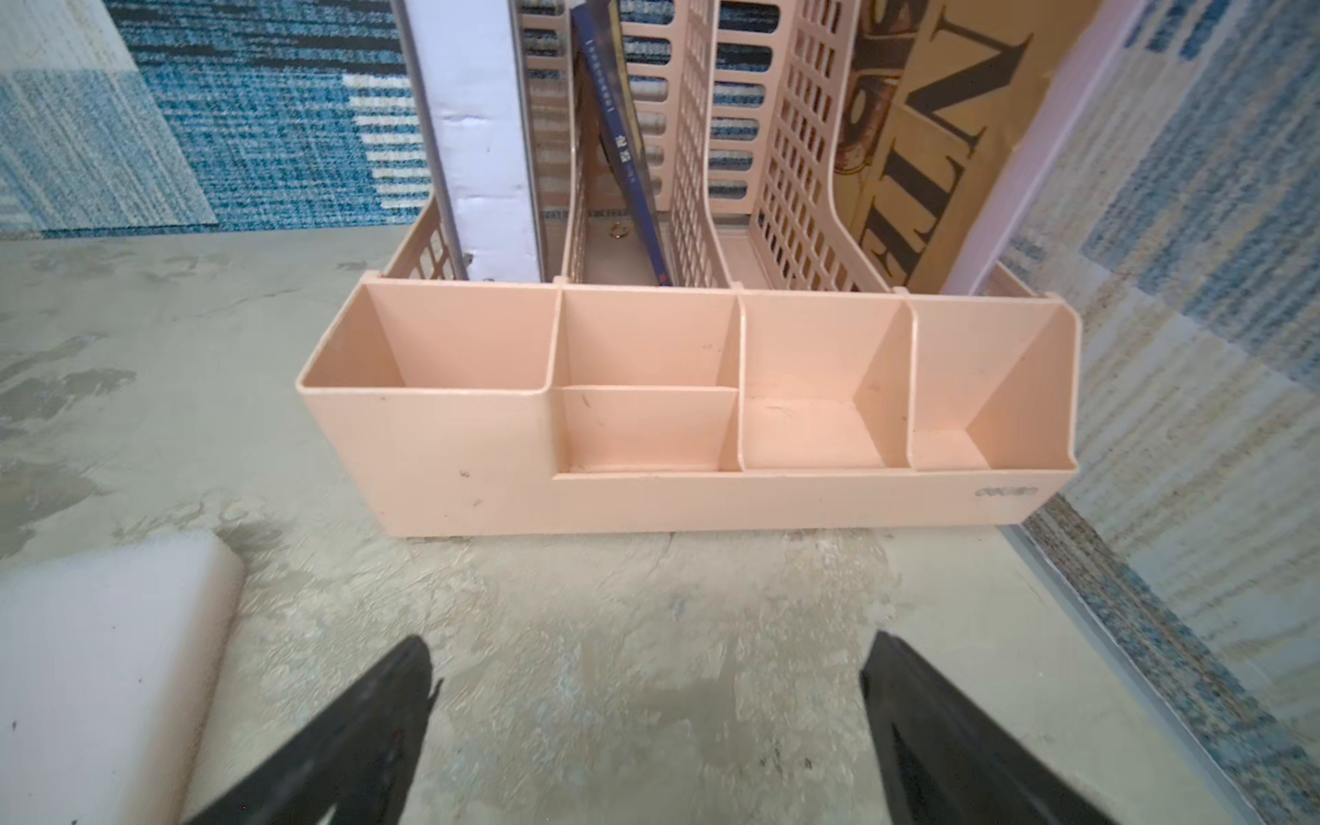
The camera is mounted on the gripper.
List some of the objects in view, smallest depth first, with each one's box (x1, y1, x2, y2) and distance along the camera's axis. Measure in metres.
brown cardboard box: [835, 0, 1101, 293]; 0.224 m
pink plastic desk organizer: [298, 0, 1080, 536]; 0.255 m
blue book: [571, 0, 672, 287]; 0.281 m

